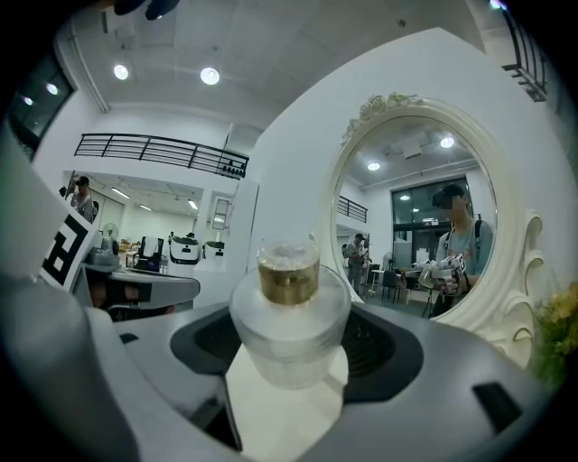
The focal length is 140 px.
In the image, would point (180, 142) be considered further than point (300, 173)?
Yes

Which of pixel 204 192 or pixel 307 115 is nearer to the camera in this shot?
pixel 307 115

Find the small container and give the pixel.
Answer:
(290,297)

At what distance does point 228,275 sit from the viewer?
57.65 inches

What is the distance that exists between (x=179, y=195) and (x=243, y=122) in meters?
3.24

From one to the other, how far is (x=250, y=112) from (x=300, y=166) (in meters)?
4.86

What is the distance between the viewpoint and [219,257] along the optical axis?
2.54 m

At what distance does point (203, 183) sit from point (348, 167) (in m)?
3.59

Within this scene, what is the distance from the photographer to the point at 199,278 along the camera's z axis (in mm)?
1330

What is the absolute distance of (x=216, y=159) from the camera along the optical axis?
132.87 inches

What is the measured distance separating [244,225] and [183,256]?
5.302 ft

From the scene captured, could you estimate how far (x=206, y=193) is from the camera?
2971mm

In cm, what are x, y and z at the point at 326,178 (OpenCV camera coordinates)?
(13.7, -21.6, 50.6)

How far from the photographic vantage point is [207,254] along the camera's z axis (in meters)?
2.48

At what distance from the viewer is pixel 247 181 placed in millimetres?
1619

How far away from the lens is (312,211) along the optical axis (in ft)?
1.95

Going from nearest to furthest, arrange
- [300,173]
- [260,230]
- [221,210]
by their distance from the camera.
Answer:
[300,173] < [260,230] < [221,210]

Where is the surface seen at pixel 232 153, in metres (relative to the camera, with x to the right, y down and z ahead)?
(-1.752, -2.365, 3.546)
